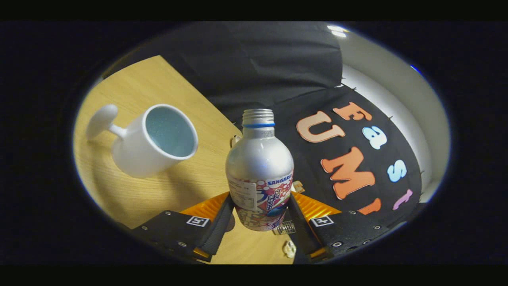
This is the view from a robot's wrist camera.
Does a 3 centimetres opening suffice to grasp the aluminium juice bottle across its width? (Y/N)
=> N
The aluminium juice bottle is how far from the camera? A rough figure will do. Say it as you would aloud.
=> ten centimetres
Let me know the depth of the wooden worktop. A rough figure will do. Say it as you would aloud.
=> twelve centimetres
